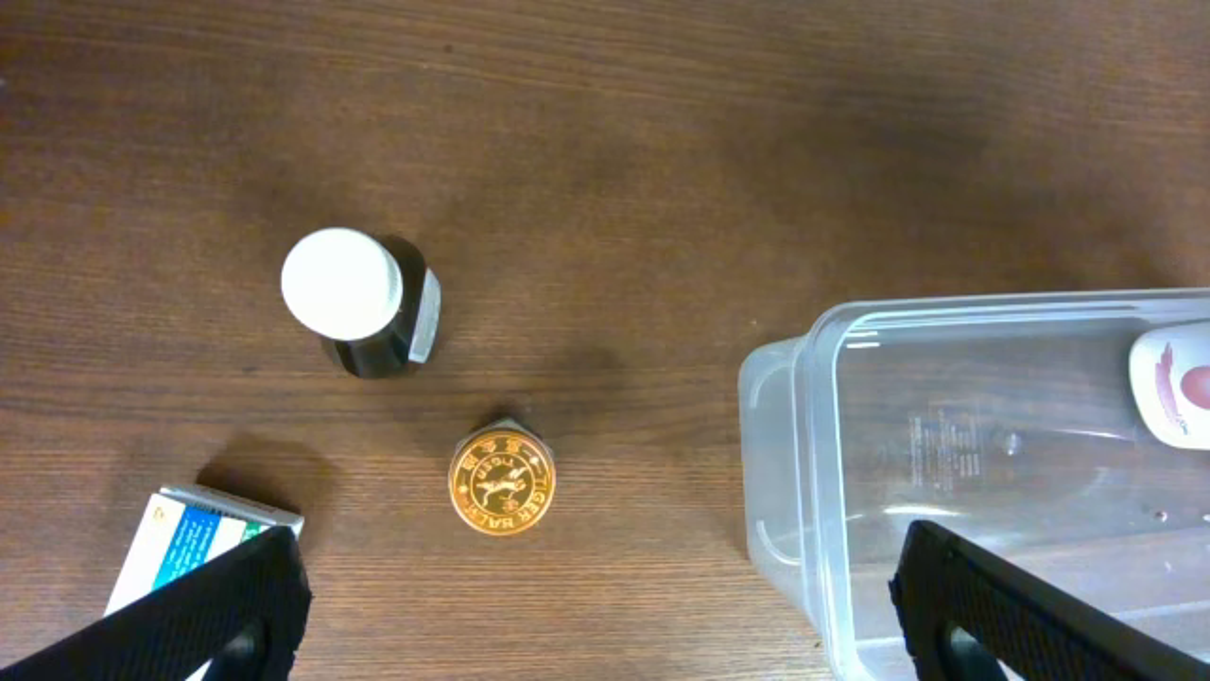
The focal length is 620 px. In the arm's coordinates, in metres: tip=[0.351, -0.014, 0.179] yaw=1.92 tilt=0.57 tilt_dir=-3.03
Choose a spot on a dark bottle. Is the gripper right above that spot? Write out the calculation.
Dark bottle: at (360, 286)
Spot straight below the gripper: (548, 467)
Offset right in the picture: about -0.056 m
Offset up in the picture: about 0.056 m
Picture right, in the arm's axes = (cos(yaw), sin(yaw)) = (cos(1.92), sin(1.92)) = (-0.342, 0.940)
Picture up, in the arm's axes = (-sin(yaw), cos(yaw)) = (-0.940, -0.342)
Move = offset right * picture right + offset up * picture up = -0.056 * (-0.342, 0.940) + 0.056 * (-0.940, -0.342) = (-0.033, -0.072) m
New position = tip + move = (0.351, -0.014) + (-0.033, -0.072) = (0.318, -0.086) m
Length of the move = sqrt((-0.033)^2 + (-0.072)^2) = 0.079 m
Lined up (within 0.02 m)? 0.079 >= 0.02, so no
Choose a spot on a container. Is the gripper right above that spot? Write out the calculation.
Container: at (942, 409)
Spot straight below the gripper: (548, 467)
Offset right in the picture: about 0.207 m
Offset up in the picture: about 0.022 m
Picture right, in the arm's axes = (cos(yaw), sin(yaw)) = (cos(1.92), sin(1.92)) = (-0.342, 0.940)
Picture up, in the arm's axes = (-sin(yaw), cos(yaw)) = (-0.940, -0.342)
Move = offset right * picture right + offset up * picture up = 0.207 * (-0.342, 0.940) + 0.022 * (-0.940, -0.342) = (-0.091, 0.187) m
New position = tip + move = (0.351, -0.014) + (-0.091, 0.187) = (0.260, 0.173) m
Length of the move = sqrt((-0.091)^2 + 0.187^2) = 0.208 m
Lined up (within 0.02 m)? 0.208 >= 0.02, so no
